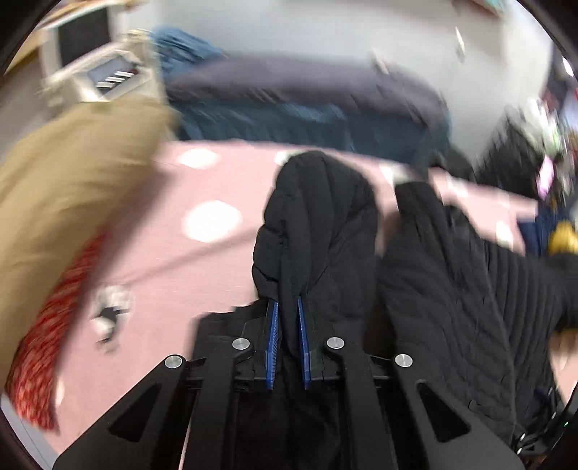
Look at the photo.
Query: Camera distance of point (419, 192)?
A) 0.23 meters
B) 0.16 meters
C) 0.11 meters
D) 0.08 meters
Result: A
Query: Roughly how far is point (289, 281) from point (419, 192) in the actual scene?
A) 0.45 meters
B) 0.22 meters
C) 0.11 meters
D) 0.05 meters
Result: B
Query: Please tell me the depth of point (289, 281) as seen from the camera.
A) 0.48 meters
B) 0.11 meters
C) 0.23 meters
Result: B
